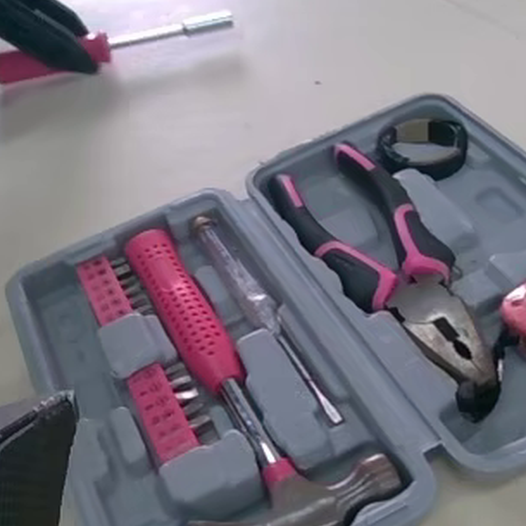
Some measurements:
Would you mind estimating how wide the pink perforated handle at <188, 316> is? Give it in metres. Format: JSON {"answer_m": 0.021}
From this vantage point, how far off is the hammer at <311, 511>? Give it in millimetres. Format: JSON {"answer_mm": 238}
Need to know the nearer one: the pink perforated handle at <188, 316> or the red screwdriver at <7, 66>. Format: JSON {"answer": "pink perforated handle"}
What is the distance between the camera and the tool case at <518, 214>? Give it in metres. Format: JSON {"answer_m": 0.310}
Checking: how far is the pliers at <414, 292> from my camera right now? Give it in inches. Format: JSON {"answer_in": 11.4}
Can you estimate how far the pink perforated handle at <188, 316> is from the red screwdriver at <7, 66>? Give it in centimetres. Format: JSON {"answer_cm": 27.5}
